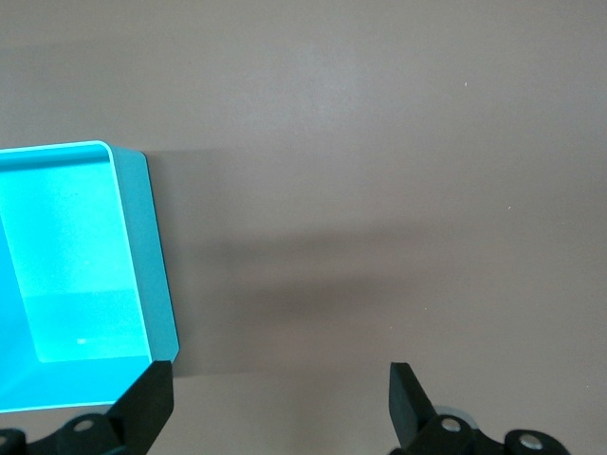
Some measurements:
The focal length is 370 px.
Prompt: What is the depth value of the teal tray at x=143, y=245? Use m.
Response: 0.459 metres.

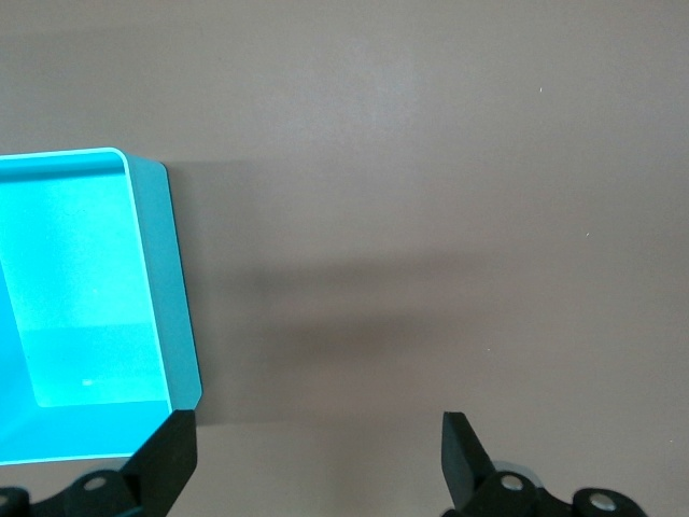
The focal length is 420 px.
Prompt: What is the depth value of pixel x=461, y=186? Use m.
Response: 0.484 metres.

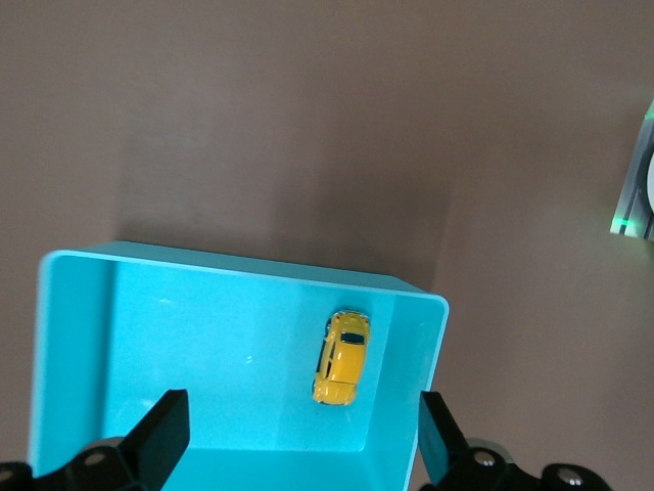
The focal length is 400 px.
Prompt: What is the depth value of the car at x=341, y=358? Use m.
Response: 0.403 metres.

